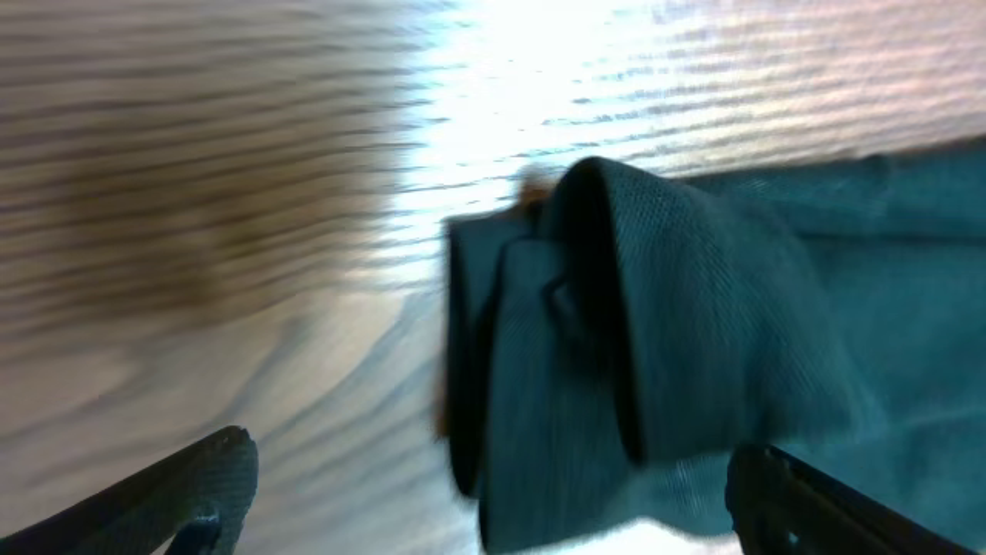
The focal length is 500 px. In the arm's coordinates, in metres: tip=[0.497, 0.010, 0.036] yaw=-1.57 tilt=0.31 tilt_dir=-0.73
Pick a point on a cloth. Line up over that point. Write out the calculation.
Cloth: pixel (694, 316)
Spot straight below the gripper: (458, 368)
Error right in the picture ≈ 0.057 m
Error up in the picture ≈ 0.017 m
Picture right, in the arm's axes = (cos(yaw), sin(yaw)) = (cos(-1.57), sin(-1.57)) = (0.001, -1.000)
Picture up, in the arm's axes = (-sin(yaw), cos(yaw)) = (1.000, 0.001)
Move = error right * picture right + error up * picture up = 0.057 * (0.001, -1.000) + 0.017 * (1.000, 0.001) = (0.017, -0.057) m
Goal = tip + move = (0.497, 0.010) + (0.017, -0.057) = (0.514, -0.047) m
Length of the move = sqrt(0.017^2 + (-0.057)^2) = 0.059 m
Lined up already (within 0.02 m)? 0.059 >= 0.02, so no
